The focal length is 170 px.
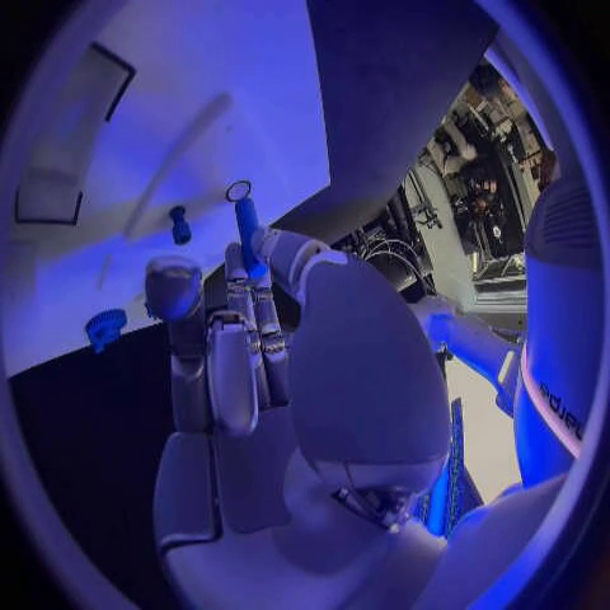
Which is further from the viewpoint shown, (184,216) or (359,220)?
(359,220)

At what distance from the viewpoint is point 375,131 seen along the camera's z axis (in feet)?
0.448

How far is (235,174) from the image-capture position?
0.106 metres

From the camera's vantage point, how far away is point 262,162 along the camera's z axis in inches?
4.39

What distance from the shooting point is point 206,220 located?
5.06 inches

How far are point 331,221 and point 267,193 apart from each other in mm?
229

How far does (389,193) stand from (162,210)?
450 mm

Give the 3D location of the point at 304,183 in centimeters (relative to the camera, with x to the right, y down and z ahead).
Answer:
(0.4, -10.8, 17.1)

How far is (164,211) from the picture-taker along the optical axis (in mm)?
88

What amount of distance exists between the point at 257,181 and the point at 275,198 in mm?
43

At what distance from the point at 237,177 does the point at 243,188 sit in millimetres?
14

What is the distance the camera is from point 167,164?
0.065 metres

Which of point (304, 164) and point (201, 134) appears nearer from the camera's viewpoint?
point (201, 134)

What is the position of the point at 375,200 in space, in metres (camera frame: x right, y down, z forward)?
(0.178, -0.200, 0.353)

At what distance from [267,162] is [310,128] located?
40mm

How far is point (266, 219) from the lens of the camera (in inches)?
7.67

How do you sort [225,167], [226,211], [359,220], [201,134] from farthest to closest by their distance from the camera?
[359,220] > [226,211] > [225,167] > [201,134]

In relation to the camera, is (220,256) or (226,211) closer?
(226,211)

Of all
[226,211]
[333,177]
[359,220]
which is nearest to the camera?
[226,211]

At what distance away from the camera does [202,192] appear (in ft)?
0.325

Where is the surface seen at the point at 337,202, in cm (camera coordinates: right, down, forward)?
(6.4, -14.3, 27.1)

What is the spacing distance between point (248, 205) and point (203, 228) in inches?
1.94

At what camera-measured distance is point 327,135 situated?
0.118m
